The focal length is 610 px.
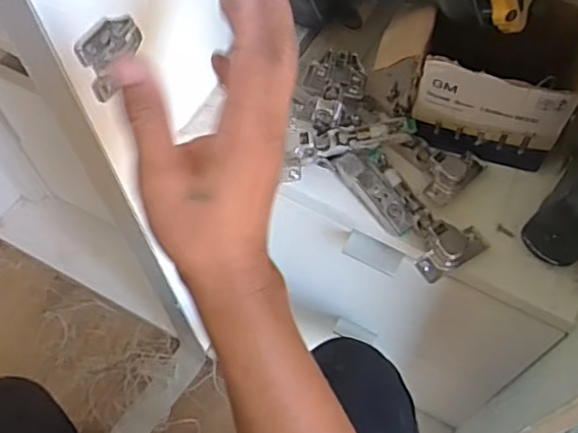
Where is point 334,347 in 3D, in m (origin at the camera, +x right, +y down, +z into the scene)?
(0.049, 0.141, 0.651)

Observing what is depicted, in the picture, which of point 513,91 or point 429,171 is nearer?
point 513,91

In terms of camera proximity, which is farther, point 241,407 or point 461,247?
point 461,247

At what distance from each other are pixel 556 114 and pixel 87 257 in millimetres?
764

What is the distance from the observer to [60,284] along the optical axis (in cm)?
97.4

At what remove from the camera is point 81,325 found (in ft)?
3.059

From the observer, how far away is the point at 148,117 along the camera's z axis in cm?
30.2

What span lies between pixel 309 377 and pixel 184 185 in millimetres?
131

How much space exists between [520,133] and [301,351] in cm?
26.4

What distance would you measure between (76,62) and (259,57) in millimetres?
149

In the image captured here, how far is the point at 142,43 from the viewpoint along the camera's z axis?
44.2 cm

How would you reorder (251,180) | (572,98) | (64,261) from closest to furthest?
(251,180) → (572,98) → (64,261)

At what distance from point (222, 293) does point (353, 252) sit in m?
0.213

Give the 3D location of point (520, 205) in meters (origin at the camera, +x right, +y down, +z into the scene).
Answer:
(0.196, -0.009, 0.498)

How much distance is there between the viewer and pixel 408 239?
488mm

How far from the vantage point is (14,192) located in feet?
3.292

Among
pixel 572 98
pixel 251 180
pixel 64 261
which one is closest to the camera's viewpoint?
pixel 251 180

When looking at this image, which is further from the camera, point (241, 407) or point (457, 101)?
point (457, 101)

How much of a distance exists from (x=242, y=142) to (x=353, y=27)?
0.307m

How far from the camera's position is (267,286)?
0.338 m

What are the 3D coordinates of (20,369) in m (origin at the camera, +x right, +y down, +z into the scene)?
(-0.381, 0.219, 0.904)

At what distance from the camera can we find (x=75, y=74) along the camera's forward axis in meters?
0.397

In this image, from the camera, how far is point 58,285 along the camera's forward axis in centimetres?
97.2
